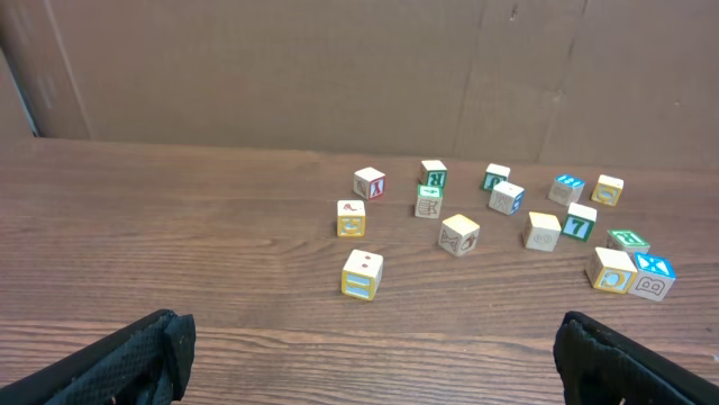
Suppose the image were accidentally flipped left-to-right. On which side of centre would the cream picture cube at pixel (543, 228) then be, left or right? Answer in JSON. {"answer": "left"}
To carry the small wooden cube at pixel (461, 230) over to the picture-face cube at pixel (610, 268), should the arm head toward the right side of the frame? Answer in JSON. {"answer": "yes"}
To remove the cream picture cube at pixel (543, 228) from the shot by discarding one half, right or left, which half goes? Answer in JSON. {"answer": "right"}
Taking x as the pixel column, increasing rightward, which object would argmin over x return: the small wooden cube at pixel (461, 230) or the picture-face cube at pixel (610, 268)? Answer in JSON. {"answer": "the small wooden cube"}
